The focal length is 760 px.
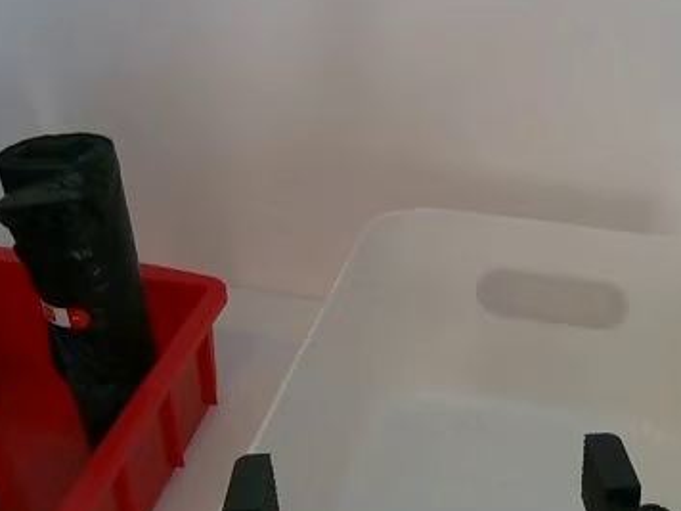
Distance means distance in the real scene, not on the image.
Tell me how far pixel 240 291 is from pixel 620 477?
1.328ft

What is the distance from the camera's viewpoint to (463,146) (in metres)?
0.436

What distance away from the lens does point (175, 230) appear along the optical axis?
1.726ft

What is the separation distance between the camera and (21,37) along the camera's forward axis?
0.480 m

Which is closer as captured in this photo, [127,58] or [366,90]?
[366,90]

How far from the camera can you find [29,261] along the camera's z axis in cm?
33.4

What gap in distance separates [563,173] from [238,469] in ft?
1.052

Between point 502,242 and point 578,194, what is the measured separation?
3.16 inches

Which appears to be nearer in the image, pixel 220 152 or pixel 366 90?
pixel 366 90

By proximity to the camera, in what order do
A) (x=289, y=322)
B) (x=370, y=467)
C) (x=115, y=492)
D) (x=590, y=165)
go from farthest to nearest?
(x=289, y=322) → (x=590, y=165) → (x=370, y=467) → (x=115, y=492)

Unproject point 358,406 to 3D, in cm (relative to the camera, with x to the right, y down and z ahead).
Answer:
(1.0, 7.8, 39.1)

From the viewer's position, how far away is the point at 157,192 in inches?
20.17

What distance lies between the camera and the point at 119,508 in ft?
1.085

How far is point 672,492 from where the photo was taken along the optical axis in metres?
0.360

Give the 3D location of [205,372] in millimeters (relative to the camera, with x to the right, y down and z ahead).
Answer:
(-71, 62, 414)

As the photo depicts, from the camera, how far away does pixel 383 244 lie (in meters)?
0.380

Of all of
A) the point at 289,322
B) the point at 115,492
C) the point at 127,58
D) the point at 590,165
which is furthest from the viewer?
the point at 289,322

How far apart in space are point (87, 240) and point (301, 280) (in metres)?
0.207

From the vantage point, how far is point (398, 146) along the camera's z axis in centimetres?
44.8

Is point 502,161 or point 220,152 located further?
point 220,152

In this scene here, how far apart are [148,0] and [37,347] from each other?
0.210 m

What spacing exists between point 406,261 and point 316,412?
108 millimetres

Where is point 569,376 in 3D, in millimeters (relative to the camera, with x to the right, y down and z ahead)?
(124, 66, 402)
